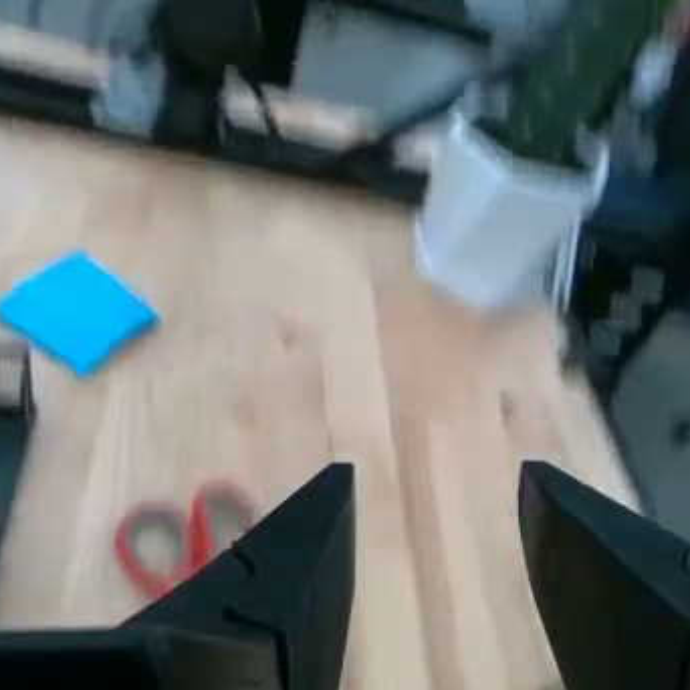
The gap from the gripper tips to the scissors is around 28 centimeters.
